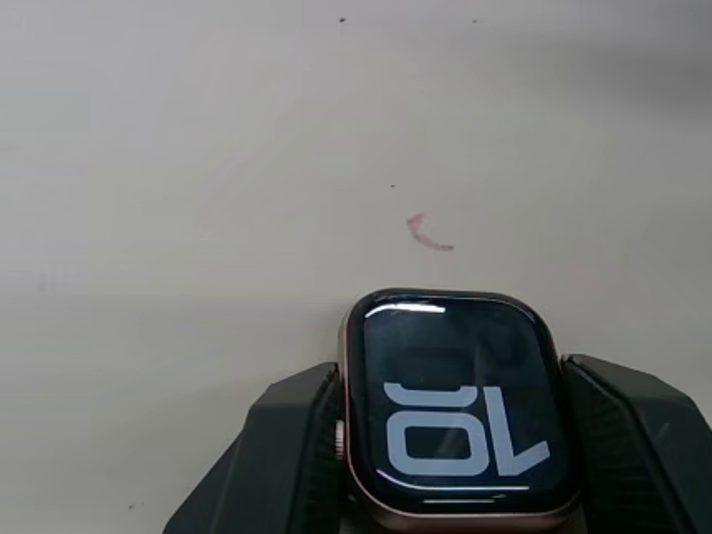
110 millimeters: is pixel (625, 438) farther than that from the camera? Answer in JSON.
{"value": false}
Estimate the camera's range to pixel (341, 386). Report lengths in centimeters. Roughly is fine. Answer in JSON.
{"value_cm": 10}
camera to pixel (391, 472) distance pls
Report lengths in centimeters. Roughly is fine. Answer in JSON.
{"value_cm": 8}
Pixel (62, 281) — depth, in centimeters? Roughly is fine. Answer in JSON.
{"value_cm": 12}
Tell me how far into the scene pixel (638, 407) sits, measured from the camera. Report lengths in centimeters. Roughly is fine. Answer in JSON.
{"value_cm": 7}
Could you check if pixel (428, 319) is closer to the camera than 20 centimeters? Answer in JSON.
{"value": true}
